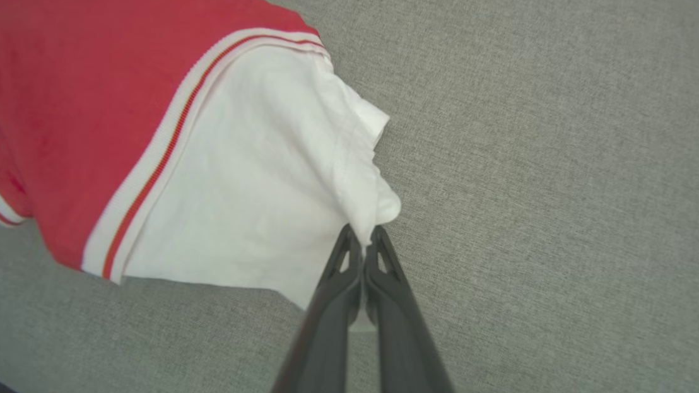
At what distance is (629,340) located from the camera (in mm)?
150

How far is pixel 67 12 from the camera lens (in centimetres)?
15.3

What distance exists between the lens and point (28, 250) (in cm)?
16.7

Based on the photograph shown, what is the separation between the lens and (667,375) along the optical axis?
14.6 cm

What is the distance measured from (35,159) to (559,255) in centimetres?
25.6

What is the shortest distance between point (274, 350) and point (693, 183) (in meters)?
0.25

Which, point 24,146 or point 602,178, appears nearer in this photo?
point 24,146

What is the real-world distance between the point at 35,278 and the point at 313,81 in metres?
0.19

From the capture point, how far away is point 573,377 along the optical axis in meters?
0.15

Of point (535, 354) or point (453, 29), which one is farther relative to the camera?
point (453, 29)

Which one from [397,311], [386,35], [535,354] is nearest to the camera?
[397,311]

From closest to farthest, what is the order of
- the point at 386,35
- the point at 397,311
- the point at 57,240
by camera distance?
the point at 397,311, the point at 57,240, the point at 386,35

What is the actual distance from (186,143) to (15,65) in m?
0.11

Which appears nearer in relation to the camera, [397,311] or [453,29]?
[397,311]

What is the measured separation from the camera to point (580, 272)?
156 mm

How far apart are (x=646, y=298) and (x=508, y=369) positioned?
0.273 ft

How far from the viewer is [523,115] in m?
0.17

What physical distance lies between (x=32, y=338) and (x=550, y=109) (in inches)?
12.50

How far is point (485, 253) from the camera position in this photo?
158mm

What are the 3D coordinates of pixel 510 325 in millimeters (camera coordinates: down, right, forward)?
(65, 80, 153)

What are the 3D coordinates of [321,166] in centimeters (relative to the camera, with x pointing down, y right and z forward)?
(-1.1, -1.0, 11.0)

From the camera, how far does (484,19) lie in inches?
7.28

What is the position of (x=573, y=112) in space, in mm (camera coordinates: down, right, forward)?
(-48, 127, 173)
